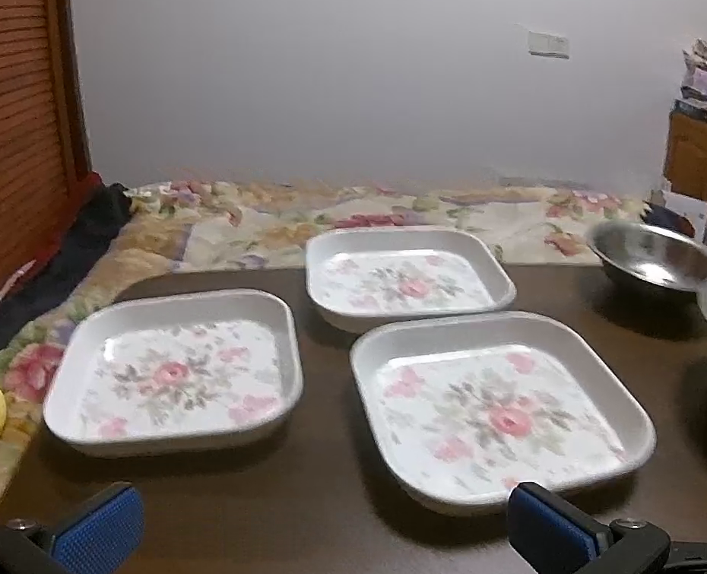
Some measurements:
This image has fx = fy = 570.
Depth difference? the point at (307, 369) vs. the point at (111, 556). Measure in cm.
around 24.0 cm

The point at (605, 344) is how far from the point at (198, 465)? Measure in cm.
around 28.4 cm

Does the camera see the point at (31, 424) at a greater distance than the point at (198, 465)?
yes

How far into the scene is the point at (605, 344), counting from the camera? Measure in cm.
around 37.3 cm

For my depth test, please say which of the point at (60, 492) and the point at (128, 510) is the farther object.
the point at (60, 492)

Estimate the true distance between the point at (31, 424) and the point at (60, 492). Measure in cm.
around 46.7 cm

